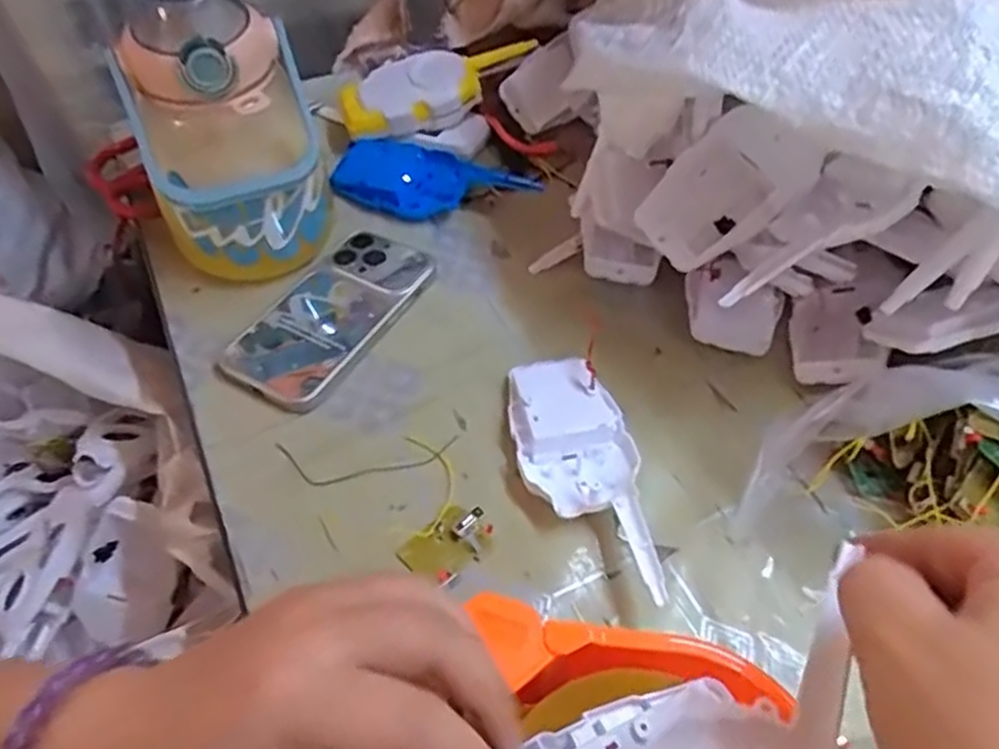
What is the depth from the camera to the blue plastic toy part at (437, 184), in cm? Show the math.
Opposite edges: (354, 141), (539, 191)
Physical size across the line of sight ≈ 14.5 cm
Size in the image = √((539 − 354)² + (191 − 141)²) = 192 px
Focal length ≈ 730 px
Depth = focal length × physical size ÷ size in the image = 730 × 14.5 ÷ 192 = 55.1 cm
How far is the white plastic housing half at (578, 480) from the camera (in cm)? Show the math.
Opposite edges: (513, 368), (663, 605)
Physical size across the line of sight ≈ 15.3 cm
Size in the image = √((663 − 513)² + (605 − 368)²) = 280 px
Depth = focal length × physical size ÷ size in the image = 730 × 15.3 ÷ 280 = 39.9 cm
